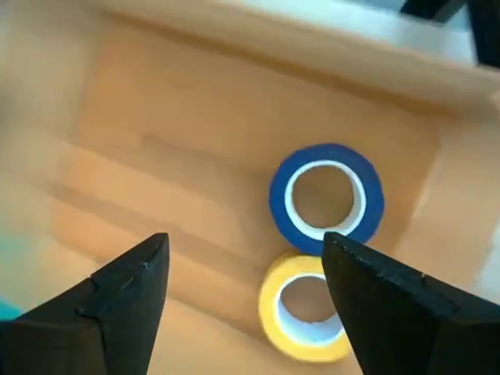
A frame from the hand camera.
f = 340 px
With y measured downward from the top of the image, whose center has the lower y number, the blue tape roll near (329, 154) or the yellow tape roll near (313, 342)? Answer in JSON. -> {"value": "the blue tape roll"}
Moving your eyes upward from the bottom of the picture, which do you hit first: the yellow tape roll near (313, 342) or the blue tape roll near (329, 154)? Answer in JSON. -> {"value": "the yellow tape roll"}
Seen from the wrist camera, should the robot steer its gripper right or left to retreat from the yellow tape roll near (313, 342)? Answer in JSON. -> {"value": "left"}
